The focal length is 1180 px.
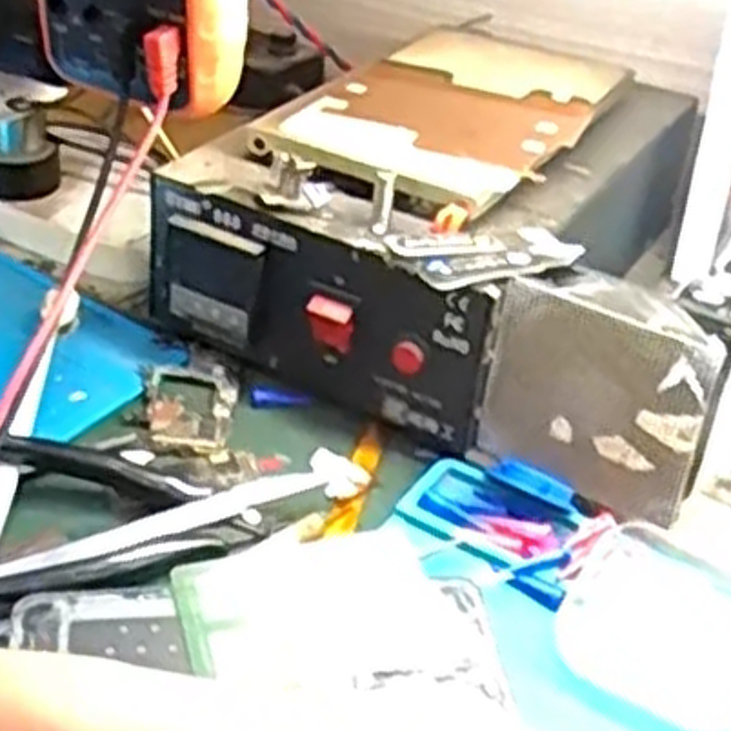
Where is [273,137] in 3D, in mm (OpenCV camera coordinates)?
(-40, -100, 513)

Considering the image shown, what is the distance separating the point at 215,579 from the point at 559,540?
12.9cm

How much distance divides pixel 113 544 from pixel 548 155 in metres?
0.248

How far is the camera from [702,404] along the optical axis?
44.7cm

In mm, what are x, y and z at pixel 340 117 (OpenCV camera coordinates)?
(-11, -112, 527)

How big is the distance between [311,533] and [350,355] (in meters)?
0.084

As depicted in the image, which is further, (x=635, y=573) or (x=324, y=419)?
(x=324, y=419)

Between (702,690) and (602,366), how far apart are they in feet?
0.376

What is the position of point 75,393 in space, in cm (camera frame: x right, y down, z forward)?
(-12.8, 1.3, 51.5)

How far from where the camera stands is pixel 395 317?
1.589 ft

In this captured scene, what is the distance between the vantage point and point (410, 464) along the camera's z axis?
19.56 inches

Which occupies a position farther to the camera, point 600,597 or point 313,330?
point 313,330

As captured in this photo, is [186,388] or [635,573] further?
[186,388]

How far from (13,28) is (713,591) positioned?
1.278 feet

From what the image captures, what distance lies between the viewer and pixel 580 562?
0.447 m

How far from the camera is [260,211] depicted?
48.5 centimetres

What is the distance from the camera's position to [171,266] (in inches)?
20.81

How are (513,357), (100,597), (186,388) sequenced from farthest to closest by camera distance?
(186,388)
(513,357)
(100,597)

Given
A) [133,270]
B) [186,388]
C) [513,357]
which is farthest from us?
[133,270]

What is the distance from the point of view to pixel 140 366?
1.753ft

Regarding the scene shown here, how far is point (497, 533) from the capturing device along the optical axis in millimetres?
462

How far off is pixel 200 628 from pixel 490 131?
0.831 ft

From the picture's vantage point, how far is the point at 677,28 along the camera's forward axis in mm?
591
